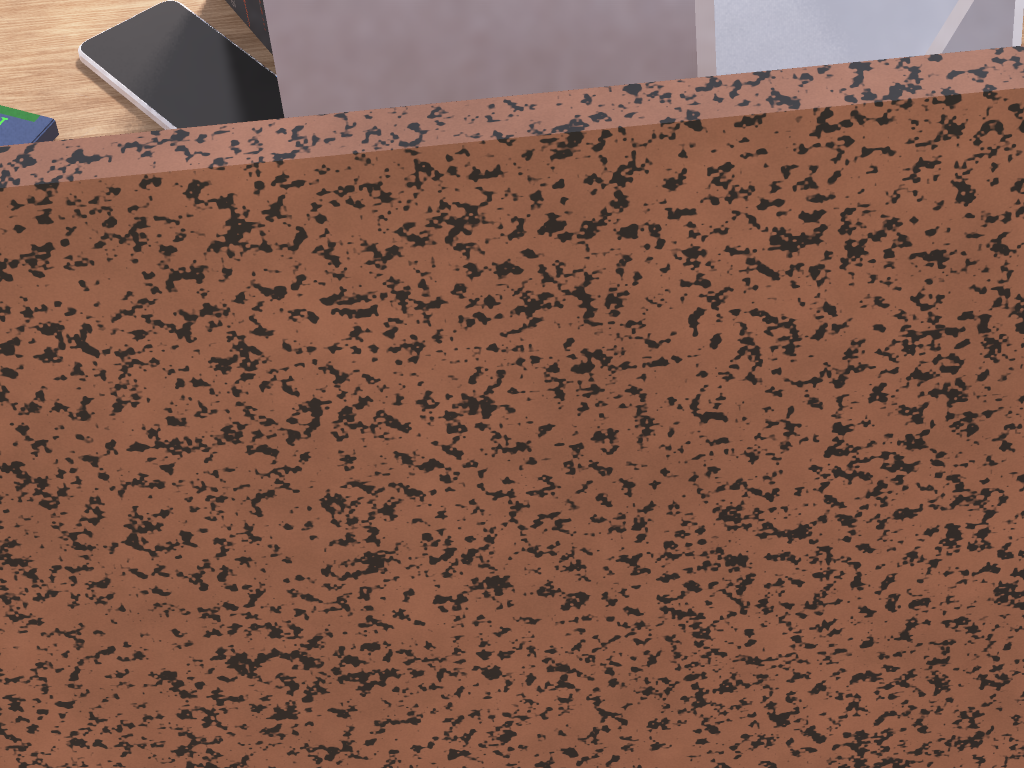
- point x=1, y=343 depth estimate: 78.2 cm.
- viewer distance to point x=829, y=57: 107.0 cm.
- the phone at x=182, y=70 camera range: 150.0 cm.
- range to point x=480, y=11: 85.0 cm.
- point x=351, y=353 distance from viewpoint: 79.2 cm.
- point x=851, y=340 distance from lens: 80.0 cm.
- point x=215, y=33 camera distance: 152.4 cm.
